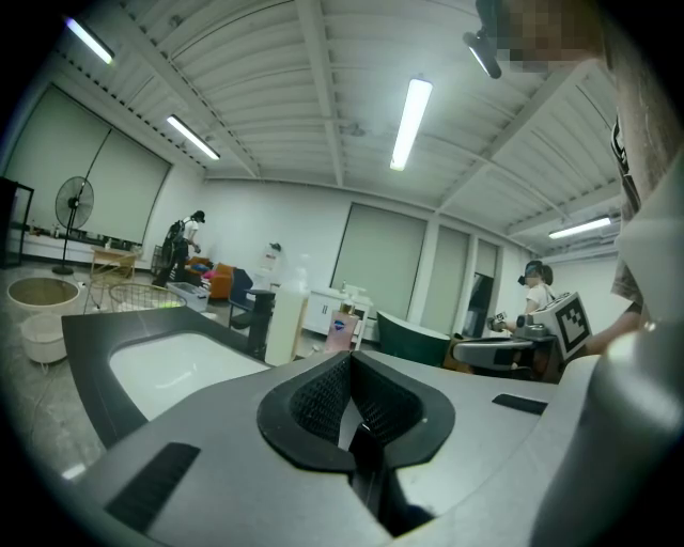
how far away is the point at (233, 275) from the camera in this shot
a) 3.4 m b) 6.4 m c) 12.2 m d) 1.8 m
d

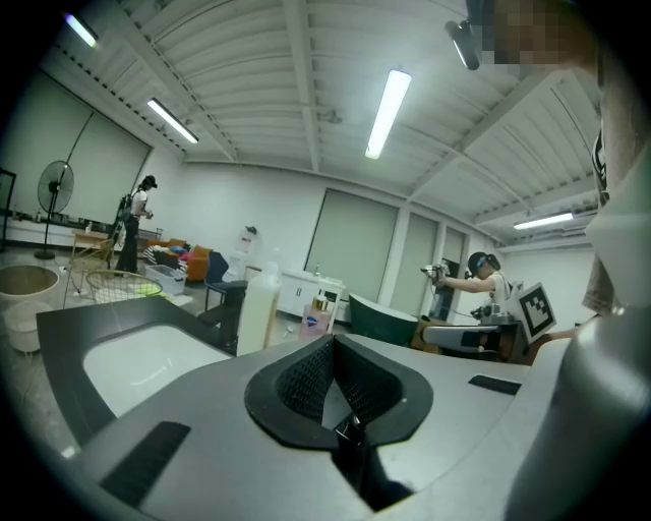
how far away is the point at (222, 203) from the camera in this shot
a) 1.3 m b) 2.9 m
b

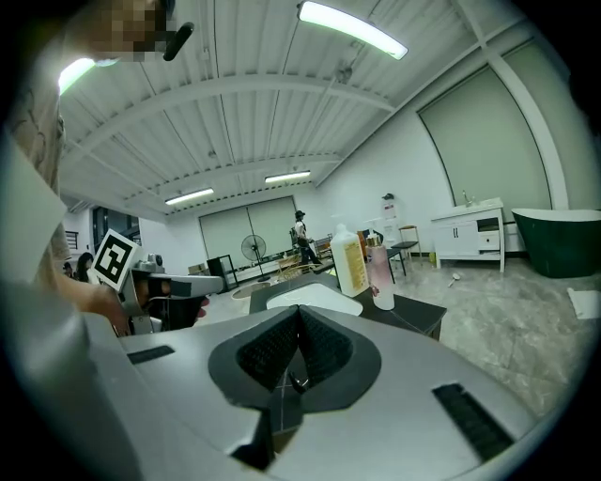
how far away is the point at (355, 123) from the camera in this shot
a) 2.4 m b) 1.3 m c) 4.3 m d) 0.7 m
a

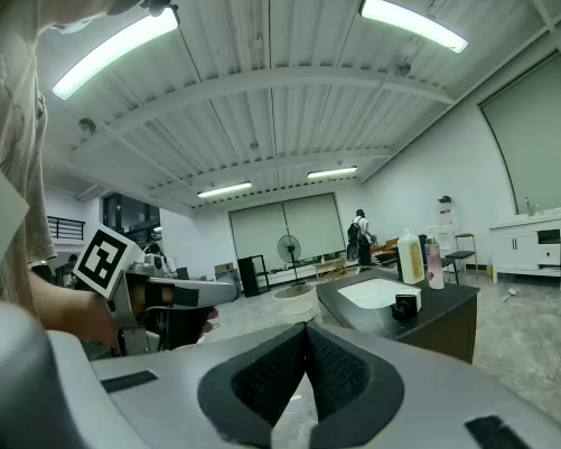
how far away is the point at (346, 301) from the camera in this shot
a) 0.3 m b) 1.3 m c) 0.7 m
c

